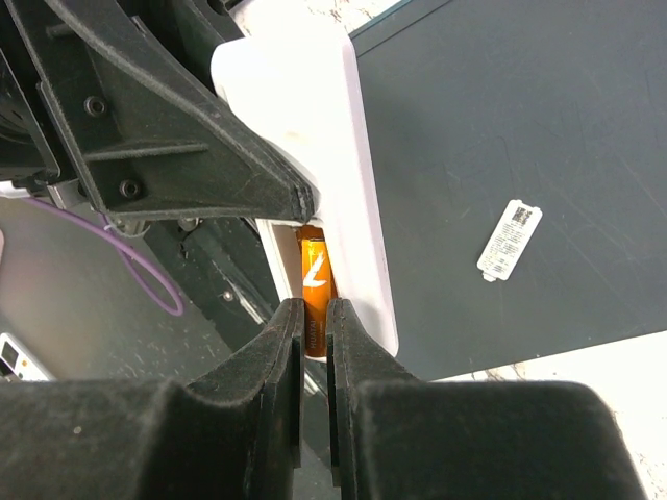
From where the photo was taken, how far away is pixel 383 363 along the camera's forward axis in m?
0.084

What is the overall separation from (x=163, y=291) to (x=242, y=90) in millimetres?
436

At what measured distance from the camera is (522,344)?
1.015ft

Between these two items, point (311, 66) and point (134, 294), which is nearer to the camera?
point (311, 66)

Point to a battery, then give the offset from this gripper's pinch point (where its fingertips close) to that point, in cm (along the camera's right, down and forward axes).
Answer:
(316, 273), offset (-0.1, -1.2, -0.8)

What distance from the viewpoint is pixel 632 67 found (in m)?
0.257

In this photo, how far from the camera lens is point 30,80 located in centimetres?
13.9

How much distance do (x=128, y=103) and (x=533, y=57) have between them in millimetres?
262

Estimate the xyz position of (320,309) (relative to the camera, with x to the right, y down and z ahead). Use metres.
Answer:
(-0.005, 0.017, 0.124)

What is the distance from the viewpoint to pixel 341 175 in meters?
0.126

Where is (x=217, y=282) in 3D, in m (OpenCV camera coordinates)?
(-0.137, 0.035, 0.471)

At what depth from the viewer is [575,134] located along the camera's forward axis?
0.275 m

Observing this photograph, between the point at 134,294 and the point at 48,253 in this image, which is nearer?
the point at 134,294

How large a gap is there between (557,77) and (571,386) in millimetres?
300

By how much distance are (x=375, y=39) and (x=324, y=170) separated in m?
0.239

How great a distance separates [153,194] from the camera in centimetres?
15.4

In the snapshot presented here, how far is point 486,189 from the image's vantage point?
303mm

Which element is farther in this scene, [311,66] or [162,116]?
[162,116]
